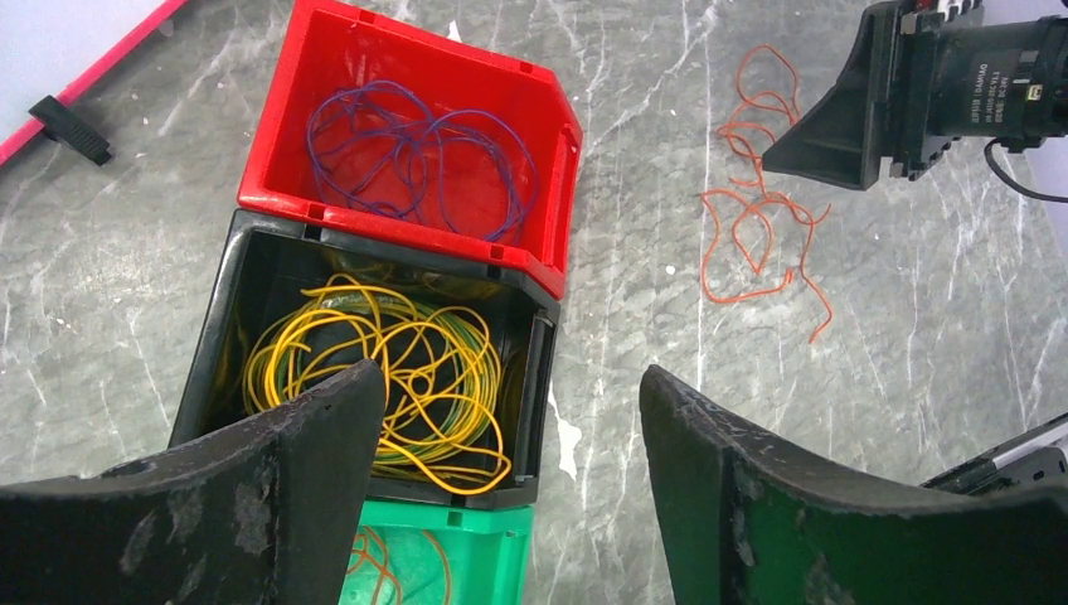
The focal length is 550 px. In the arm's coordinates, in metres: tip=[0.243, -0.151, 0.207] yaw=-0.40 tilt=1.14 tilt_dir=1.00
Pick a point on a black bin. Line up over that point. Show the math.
Black bin: at (208, 342)
Going straight down, the gripper lands at: (417, 398)
Gap right in the picture ≈ -0.098 m
Gap up in the picture ≈ 0.018 m
Picture right, in the arm's axes = (cos(yaw), sin(yaw)) = (cos(-0.40), sin(-0.40)) = (0.921, -0.389)
Picture up, in the arm's axes = (-sin(yaw), cos(yaw)) = (0.389, 0.921)
Move = gap right × picture right + gap up × picture up = -0.098 × (0.921, -0.389) + 0.018 × (0.389, 0.921) = (-0.083, 0.055) m
Target = tip + move = (0.243, -0.151) + (-0.083, 0.055) = (0.160, -0.096) m
Length of the move = √((-0.083)² + 0.055²) = 0.100 m
Lined up before the move (within 0.02 m)? 0.100 ≥ 0.02, so no
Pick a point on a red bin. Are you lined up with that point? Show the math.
Red bin: at (556, 189)
Going straight down, the gripper lands at: (417, 398)
Gap right in the picture ≈ 0.077 m
Gap up in the picture ≈ 0.131 m
Picture right, in the arm's axes = (cos(yaw), sin(yaw)) = (cos(-0.40), sin(-0.40)) = (0.921, -0.389)
Picture up, in the arm's axes = (-sin(yaw), cos(yaw)) = (0.389, 0.921)
Move = gap right × picture right + gap up × picture up = 0.077 × (0.921, -0.389) + 0.131 × (0.389, 0.921) = (0.122, 0.091) m
Target = tip + move = (0.243, -0.151) + (0.122, 0.091) = (0.365, -0.060) m
Length of the move = √(0.122² + 0.091²) = 0.152 m
Lined up (within 0.02 m)? 0.152 ≥ 0.02, so no
